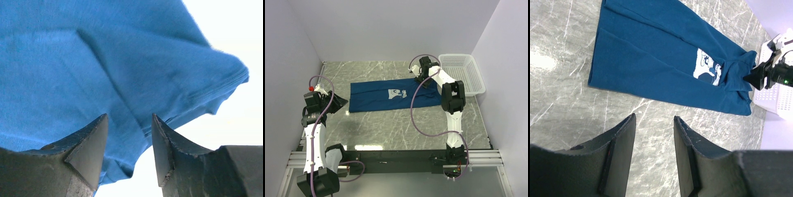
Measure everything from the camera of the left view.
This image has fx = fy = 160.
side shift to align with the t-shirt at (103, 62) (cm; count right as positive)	-2.0
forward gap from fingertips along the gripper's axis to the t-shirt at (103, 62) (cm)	2.4
